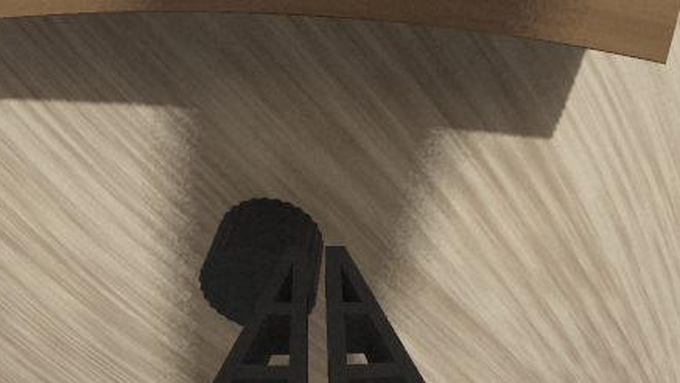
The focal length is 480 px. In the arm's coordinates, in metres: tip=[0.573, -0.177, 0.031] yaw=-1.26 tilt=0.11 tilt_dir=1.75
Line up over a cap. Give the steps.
Cap: pixel (257, 254)
Where the gripper would land: (326, 200)
Offset right in the picture ≈ -0.014 m
Offset up in the picture ≈ -0.002 m
Picture right, in the arm's axes = (cos(yaw), sin(yaw)) = (cos(-1.26), sin(-1.26)) = (0.306, -0.952)
Picture up, in the arm's axes = (-sin(yaw), cos(yaw)) = (0.952, 0.306)
Move = offset right · picture right + offset up · picture up = -0.014 · (0.306, -0.952) + (-0.002) · (0.952, 0.306) = (-0.006, 0.013) m
Target = tip + move = (0.573, -0.177) + (-0.006, 0.013) = (0.567, -0.164) m
Length of the move = √((-0.006)² + 0.013²) = 0.014 m
Lined up before the move (within 0.02 m)? 0.014 < 0.02, so yes
